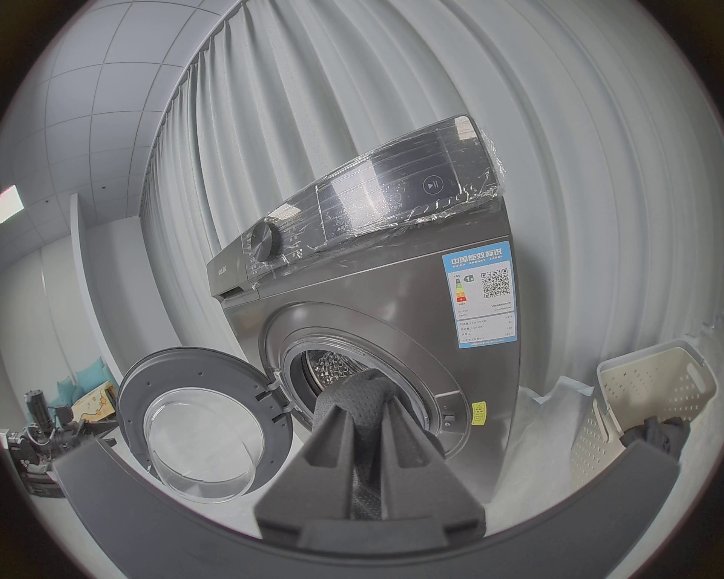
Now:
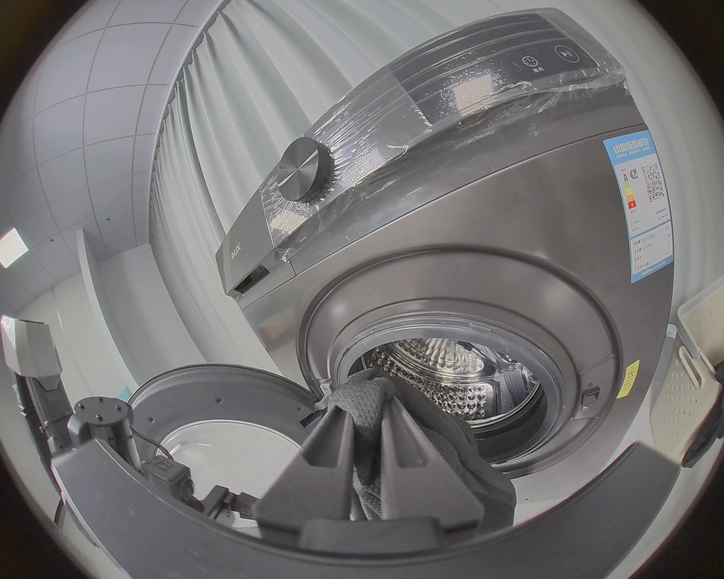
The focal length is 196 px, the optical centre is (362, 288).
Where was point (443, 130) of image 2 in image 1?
[332, 245]
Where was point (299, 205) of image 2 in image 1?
[262, 262]
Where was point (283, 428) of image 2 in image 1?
[242, 399]
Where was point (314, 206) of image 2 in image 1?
[270, 265]
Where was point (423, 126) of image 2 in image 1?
[323, 239]
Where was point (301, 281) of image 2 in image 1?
[263, 302]
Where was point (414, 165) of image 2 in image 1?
[318, 259]
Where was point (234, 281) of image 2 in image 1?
[219, 290]
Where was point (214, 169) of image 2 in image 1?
[212, 166]
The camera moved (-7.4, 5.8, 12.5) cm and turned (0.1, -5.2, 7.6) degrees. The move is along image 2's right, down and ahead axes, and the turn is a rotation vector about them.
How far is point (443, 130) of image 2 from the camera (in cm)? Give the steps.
In image 1: (332, 245)
Lens distortion: too large to triangulate
Depth by eye: about 10.1 cm
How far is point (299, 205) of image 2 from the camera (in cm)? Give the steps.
In image 1: (262, 262)
Lens distortion: too large to triangulate
Depth by eye: about 17.7 cm
